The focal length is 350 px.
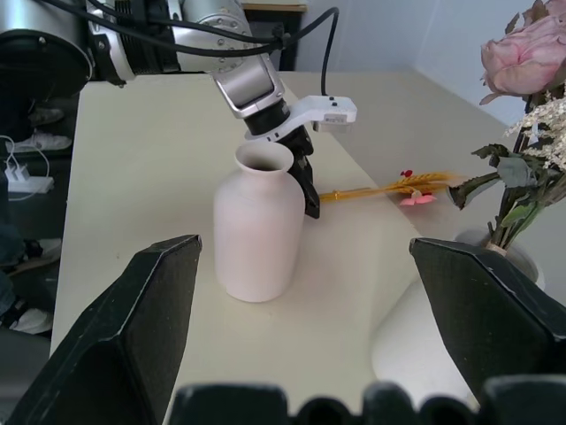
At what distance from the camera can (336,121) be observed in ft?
1.188

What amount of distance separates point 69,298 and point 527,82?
0.372 metres

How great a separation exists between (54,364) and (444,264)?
8.4cm

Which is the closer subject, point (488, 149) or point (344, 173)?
point (488, 149)

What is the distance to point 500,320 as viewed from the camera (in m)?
0.067

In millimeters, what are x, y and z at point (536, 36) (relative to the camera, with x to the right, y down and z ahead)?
(127, -86, 170)

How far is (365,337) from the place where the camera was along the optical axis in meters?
0.318

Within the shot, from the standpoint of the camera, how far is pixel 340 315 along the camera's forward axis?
333mm

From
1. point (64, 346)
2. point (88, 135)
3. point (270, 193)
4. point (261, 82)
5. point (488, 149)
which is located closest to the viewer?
point (64, 346)

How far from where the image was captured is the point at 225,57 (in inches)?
11.27

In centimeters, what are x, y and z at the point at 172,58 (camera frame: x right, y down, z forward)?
(-8.8, -12.7, 28.7)

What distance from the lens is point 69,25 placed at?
0.251 m

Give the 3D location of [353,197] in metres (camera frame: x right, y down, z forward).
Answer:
(0.101, -0.019, 0.473)

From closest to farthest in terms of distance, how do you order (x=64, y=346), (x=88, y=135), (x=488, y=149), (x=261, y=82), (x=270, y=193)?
(x=64, y=346) < (x=488, y=149) < (x=270, y=193) < (x=261, y=82) < (x=88, y=135)

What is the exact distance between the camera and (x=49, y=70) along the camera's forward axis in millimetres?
259

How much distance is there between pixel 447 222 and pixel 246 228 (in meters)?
0.311

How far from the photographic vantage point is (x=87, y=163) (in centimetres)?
46.3

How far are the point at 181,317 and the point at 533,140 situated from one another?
19.8 cm

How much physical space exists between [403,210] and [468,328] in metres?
0.411

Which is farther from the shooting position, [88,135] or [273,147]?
[88,135]

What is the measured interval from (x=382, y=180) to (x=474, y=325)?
463 mm

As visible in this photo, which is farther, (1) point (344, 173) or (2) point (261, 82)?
(1) point (344, 173)

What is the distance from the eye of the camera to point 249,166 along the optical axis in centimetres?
27.8
